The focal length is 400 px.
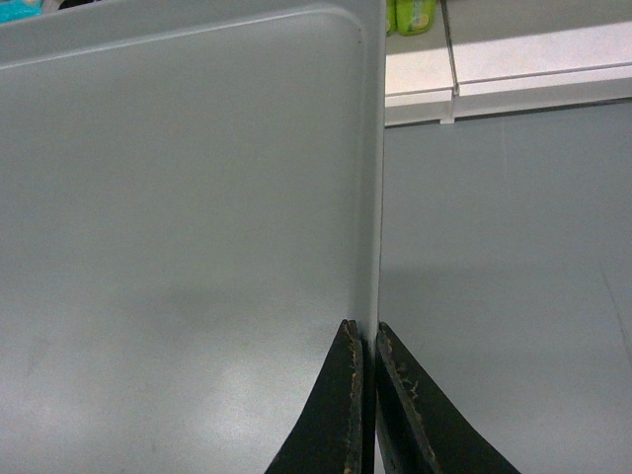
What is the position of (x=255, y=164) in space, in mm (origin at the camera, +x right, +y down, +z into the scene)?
(-24, -28, 139)

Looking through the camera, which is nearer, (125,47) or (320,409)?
(320,409)

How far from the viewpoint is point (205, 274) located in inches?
4.90

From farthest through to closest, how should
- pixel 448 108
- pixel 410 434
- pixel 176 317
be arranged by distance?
pixel 448 108, pixel 176 317, pixel 410 434

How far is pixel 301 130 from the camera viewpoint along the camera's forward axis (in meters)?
0.141

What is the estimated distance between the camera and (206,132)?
0.494 ft

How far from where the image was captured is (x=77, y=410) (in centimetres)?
11.6

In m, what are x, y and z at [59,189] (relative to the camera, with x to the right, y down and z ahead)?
(-0.106, -0.022, 0.157)

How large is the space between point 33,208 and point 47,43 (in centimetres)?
8.7

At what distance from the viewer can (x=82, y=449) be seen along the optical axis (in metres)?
0.112

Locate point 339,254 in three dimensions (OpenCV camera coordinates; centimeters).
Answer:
(0.4, 0.3, 11.7)

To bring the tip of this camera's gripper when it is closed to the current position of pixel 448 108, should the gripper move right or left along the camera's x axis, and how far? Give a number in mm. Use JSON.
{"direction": "right", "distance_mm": 313}

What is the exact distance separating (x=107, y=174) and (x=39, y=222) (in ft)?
0.105

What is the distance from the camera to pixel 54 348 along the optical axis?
0.126 meters

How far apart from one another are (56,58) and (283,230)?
15.9cm

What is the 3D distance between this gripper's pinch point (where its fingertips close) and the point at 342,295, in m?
0.013

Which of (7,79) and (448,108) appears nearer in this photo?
(7,79)

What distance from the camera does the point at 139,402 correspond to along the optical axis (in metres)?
0.112

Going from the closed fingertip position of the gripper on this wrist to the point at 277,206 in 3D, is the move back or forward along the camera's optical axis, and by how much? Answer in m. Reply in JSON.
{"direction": "forward", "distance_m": 0.029}

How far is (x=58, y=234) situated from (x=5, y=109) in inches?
3.63

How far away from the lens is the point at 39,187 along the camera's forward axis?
6.32 inches

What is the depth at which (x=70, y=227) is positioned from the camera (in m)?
0.146

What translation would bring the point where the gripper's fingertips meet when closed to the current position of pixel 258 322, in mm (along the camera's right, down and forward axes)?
(-28, 0, 12)

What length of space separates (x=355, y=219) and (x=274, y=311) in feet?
0.119

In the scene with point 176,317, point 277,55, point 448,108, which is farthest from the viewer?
point 448,108

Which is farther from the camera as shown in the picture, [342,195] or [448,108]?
[448,108]

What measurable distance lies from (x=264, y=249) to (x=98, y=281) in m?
0.059
